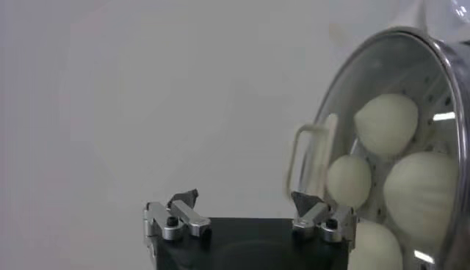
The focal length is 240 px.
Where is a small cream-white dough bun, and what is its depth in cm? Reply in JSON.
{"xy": [385, 119], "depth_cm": 27.5}
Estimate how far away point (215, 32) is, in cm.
57.3
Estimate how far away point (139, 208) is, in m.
0.556
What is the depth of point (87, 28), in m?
0.553
